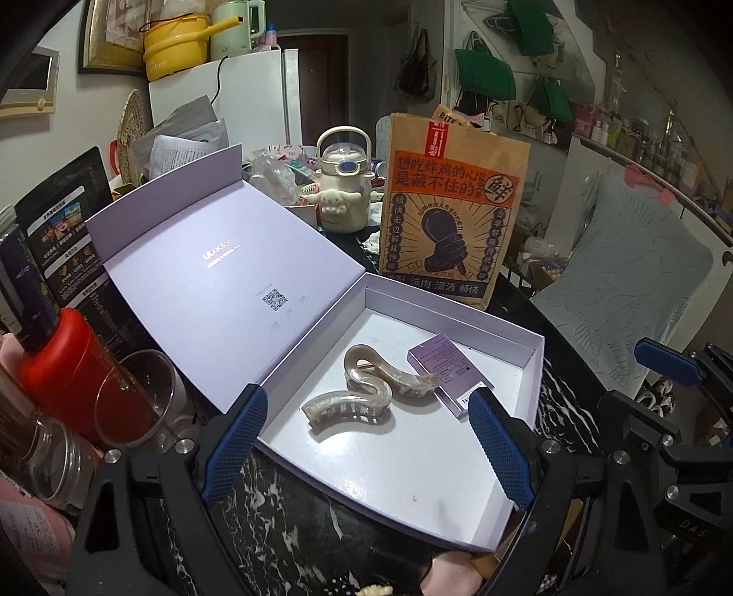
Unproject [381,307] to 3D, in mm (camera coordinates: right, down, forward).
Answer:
(21, -3, 353)

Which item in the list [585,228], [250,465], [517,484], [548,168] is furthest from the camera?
[548,168]

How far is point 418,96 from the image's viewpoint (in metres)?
1.651

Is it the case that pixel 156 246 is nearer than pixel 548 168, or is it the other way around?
pixel 156 246

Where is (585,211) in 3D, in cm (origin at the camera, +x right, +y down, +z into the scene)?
(122.8, -55.4, 114.0)

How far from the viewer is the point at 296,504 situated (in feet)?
0.640

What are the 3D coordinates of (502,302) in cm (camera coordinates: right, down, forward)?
(20.6, -1.2, 38.6)

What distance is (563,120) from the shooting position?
4.975ft

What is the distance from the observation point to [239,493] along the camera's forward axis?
19.6 centimetres

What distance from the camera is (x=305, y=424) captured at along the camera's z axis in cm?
25.0

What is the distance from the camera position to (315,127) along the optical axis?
10.197ft

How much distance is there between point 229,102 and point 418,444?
1007 millimetres

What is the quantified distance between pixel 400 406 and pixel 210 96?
976 millimetres

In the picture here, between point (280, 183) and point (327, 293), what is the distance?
245 millimetres

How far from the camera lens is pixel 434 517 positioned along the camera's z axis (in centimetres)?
18.4

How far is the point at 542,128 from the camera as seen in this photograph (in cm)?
163.6

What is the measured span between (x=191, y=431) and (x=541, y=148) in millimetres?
2422

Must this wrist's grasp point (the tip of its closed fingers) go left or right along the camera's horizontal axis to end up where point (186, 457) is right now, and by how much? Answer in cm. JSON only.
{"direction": "left", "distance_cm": 5.3}

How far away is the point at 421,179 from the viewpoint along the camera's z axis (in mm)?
265

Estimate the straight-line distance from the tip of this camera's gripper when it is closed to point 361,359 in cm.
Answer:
13.1

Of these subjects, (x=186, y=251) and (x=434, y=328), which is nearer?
(x=186, y=251)

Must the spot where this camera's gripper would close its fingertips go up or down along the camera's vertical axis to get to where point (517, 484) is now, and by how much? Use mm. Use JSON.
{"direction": "down", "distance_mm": 17}

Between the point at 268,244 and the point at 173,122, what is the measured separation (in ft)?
1.213

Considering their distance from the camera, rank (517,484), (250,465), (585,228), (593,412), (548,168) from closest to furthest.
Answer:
(517,484), (250,465), (593,412), (585,228), (548,168)

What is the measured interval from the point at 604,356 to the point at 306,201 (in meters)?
0.847

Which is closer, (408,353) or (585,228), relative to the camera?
(408,353)

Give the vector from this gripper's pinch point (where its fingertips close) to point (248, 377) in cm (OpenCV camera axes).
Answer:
(-9.8, 2.1, 8.7)
